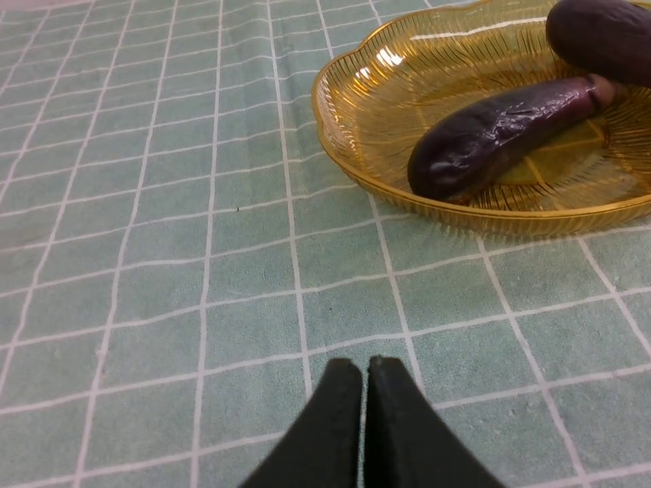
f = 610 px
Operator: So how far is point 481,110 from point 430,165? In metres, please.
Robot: 0.043
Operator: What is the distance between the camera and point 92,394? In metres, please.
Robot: 0.280
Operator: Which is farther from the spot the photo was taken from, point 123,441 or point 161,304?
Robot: point 161,304
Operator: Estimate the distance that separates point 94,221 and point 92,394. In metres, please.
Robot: 0.134
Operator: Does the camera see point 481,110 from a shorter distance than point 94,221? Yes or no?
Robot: yes
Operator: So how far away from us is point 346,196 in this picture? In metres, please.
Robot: 0.358
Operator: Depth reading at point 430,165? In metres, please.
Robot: 0.312
